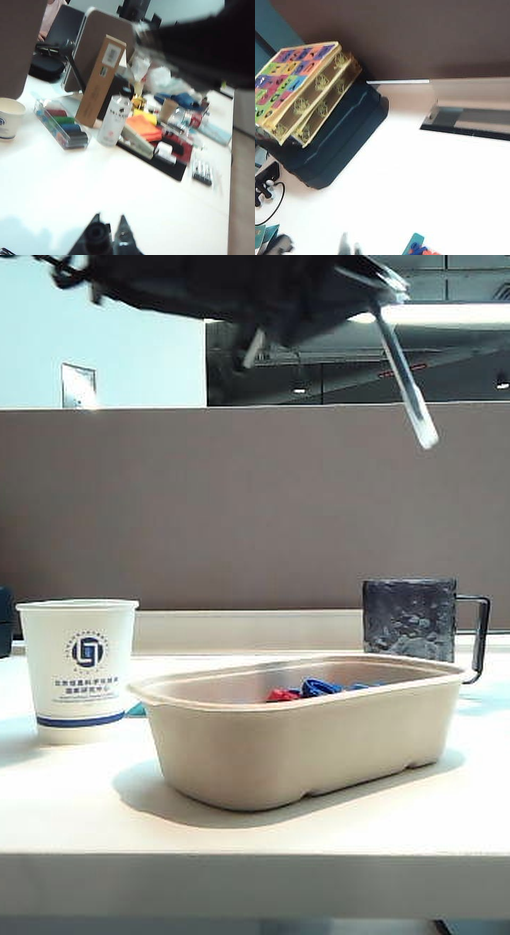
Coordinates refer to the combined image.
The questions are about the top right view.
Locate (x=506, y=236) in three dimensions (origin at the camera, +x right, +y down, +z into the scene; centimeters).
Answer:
(17.2, 15.0, 44.8)

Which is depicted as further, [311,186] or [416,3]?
[311,186]

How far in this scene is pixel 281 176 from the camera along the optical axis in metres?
0.892

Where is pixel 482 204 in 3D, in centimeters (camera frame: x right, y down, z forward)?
(15.4, 12.0, 49.8)

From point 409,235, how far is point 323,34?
556 millimetres

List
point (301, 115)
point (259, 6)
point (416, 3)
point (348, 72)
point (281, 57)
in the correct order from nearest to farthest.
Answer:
point (416, 3) → point (301, 115) → point (348, 72) → point (281, 57) → point (259, 6)

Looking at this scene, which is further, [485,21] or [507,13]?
[485,21]

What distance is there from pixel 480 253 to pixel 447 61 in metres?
0.380

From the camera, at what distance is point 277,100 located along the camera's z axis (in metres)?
0.727

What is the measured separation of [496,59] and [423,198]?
0.285m

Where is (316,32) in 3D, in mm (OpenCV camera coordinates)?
(-174, -250, 846)

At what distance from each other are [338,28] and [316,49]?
0.076m

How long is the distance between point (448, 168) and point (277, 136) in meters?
0.365

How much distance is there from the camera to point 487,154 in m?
0.558

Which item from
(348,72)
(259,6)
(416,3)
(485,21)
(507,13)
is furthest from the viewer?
(259,6)

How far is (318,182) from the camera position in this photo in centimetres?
73.1

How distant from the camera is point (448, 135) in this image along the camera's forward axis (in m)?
0.640

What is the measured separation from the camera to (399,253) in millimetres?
523

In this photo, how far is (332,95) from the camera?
775mm

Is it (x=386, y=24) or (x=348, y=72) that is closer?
(x=386, y=24)

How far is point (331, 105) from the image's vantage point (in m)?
0.779

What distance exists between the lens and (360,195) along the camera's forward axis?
0.667m

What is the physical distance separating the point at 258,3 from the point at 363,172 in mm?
2967
